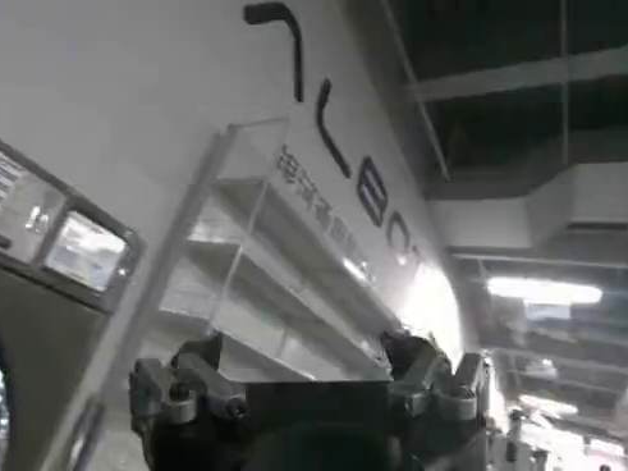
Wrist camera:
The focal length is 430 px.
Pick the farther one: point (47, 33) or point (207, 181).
Point (207, 181) is further away.
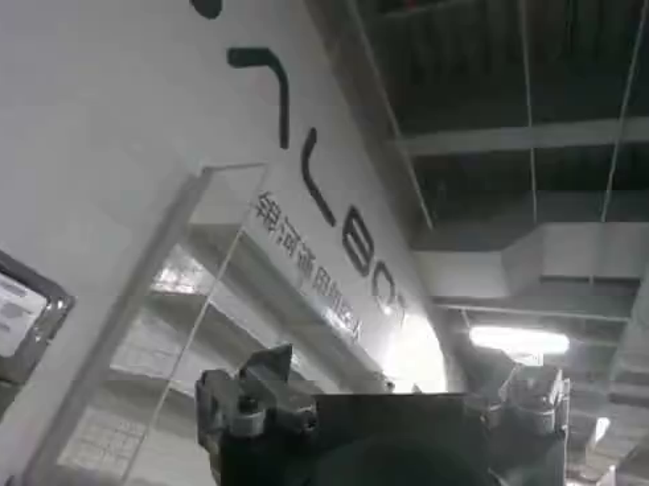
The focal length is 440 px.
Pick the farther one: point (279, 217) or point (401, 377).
Point (401, 377) is further away.
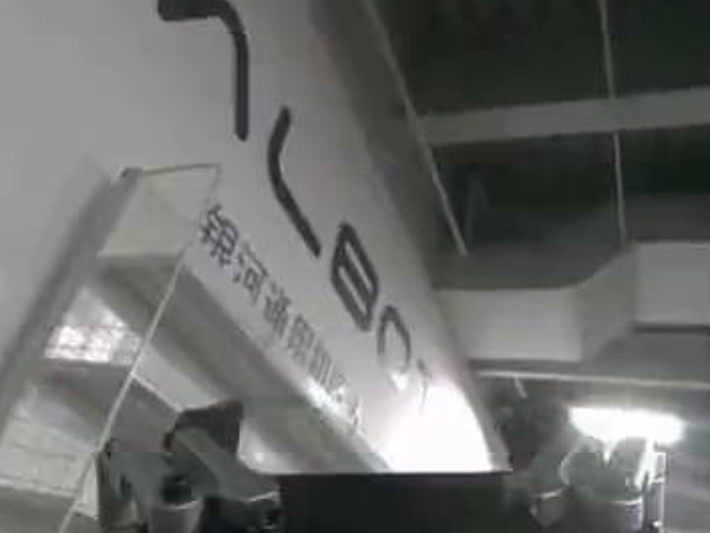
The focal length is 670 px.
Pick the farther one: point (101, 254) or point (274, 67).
Point (274, 67) is further away.
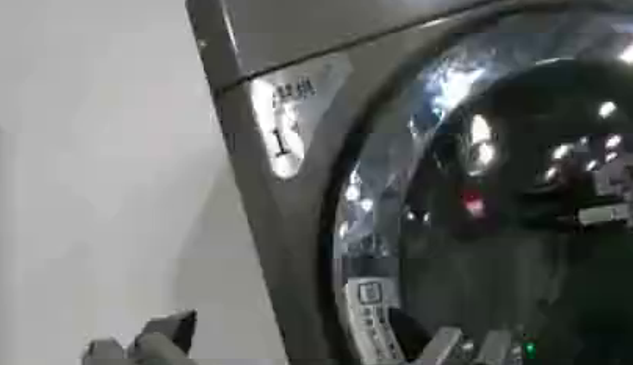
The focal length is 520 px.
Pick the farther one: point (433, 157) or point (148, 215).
Point (148, 215) is further away.
